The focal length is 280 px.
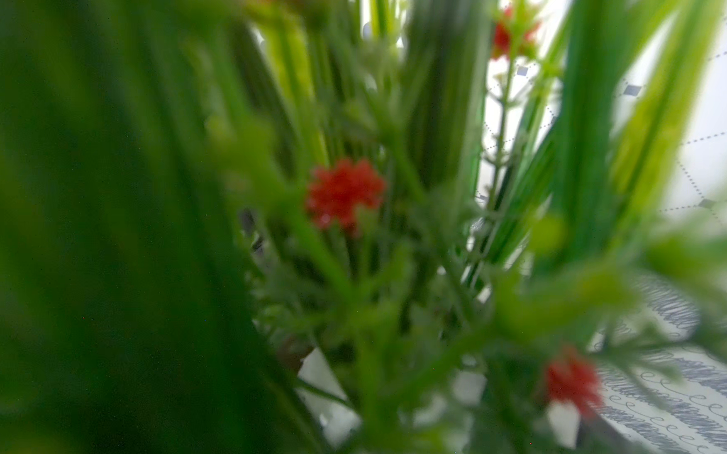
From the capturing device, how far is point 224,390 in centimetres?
6.5

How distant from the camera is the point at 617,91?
2.53 inches

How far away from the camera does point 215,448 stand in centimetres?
6.5

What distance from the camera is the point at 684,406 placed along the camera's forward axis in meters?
0.260

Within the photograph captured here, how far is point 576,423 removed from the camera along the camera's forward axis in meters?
0.077

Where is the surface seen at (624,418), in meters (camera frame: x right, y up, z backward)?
(0.292, -0.199, -0.310)

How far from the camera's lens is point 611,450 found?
144mm

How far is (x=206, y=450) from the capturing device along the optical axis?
6.7 cm

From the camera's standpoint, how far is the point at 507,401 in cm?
7.0

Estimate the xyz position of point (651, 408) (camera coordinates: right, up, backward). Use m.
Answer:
(0.296, -0.173, -0.284)

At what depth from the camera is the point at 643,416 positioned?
293 mm

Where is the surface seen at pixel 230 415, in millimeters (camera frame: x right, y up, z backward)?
(-30, -39, -65)
